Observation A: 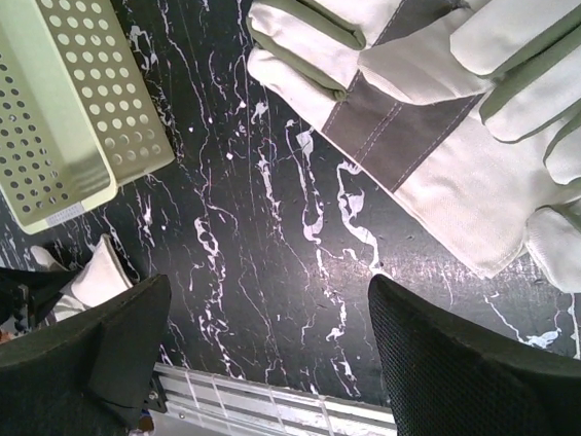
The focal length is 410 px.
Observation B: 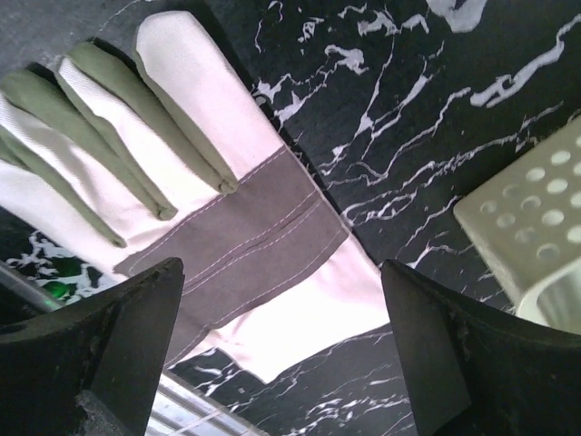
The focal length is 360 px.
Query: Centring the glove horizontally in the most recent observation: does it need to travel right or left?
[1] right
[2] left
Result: 1
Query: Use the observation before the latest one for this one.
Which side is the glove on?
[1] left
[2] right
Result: 2
